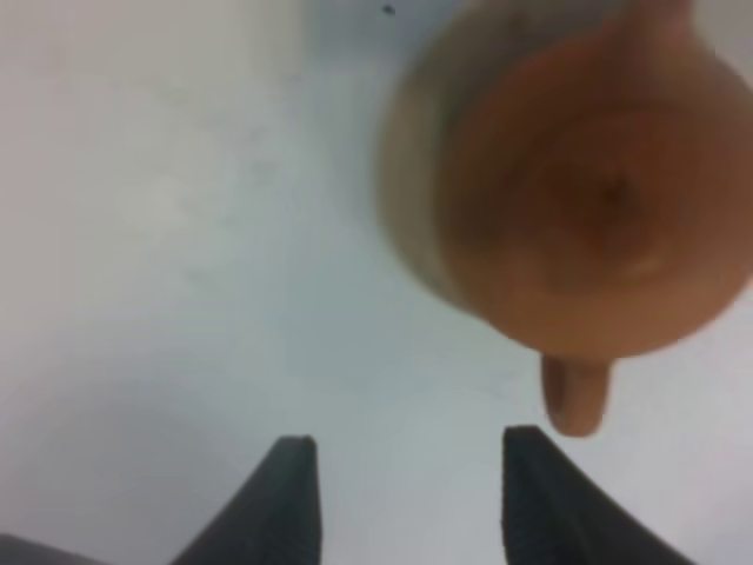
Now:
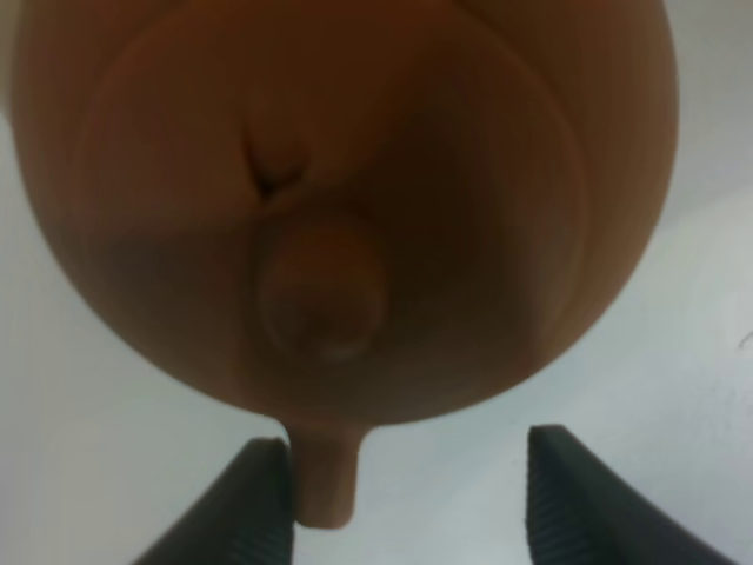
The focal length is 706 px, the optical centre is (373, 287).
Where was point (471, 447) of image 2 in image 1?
[634, 452]
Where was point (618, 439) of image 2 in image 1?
[743, 437]
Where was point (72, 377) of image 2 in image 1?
[357, 409]
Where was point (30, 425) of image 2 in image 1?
[323, 451]
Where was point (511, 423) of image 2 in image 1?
[662, 429]
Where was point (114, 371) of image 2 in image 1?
[385, 403]
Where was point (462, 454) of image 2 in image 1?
[628, 459]
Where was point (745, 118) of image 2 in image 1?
out of view
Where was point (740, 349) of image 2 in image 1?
out of view
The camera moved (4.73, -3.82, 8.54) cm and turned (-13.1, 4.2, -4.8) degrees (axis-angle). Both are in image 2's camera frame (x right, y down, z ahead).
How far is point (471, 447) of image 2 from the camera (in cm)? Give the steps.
Same point in image 1: (634, 452)
Lens distortion: small
Corrected for the turn = (634, 452) rotated by (13.1, -4.2, 4.8) degrees = (563, 304)
Shift in y = 304 - 447 = -143 px
Pixels from centre = 304 - 287 = 17 px
Depth = (focal length × move down - pixels from centre × move ahead) / shift = (706 × (-3.82) - 17 × 8.54) / (-143) = (-2696.92 - 145.18) / (-143) = -2842.1 / (-143) = 19.9 cm
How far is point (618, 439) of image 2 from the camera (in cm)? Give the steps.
Same point in image 1: (743, 437)
Lens distortion: small
Corrected for the turn = (743, 437) rotated by (13.1, -4.2, 4.8) degrees = (665, 298)
Shift in y = 298 - 439 = -141 px
Pixels from centre = 298 - 287 = 11 px
Depth = (focal length × move down - pixels from centre × move ahead) / shift = (706 × (-3.82) - 11 × 8.54) / (-141) = (-2696.92 - 93.94) / (-141) = -2790.86 / (-141) = 19.8 cm
